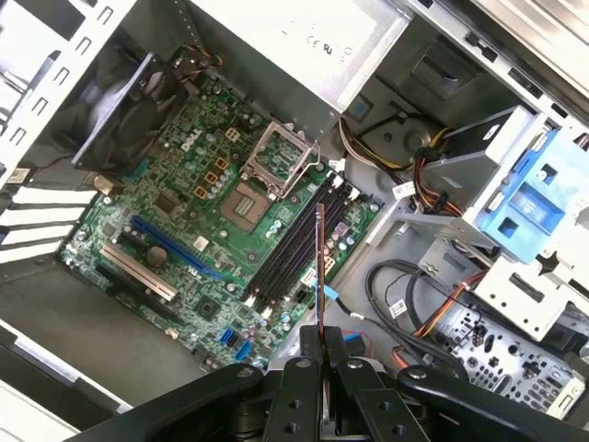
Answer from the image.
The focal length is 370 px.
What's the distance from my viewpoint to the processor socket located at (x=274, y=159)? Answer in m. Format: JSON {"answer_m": 0.378}
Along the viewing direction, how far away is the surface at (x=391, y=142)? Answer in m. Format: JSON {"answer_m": 0.392}
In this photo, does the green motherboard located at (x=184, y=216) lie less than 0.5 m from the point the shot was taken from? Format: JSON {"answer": true}
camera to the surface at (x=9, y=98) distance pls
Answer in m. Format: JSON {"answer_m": 0.362}
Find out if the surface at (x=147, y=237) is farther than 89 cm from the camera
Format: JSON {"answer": false}
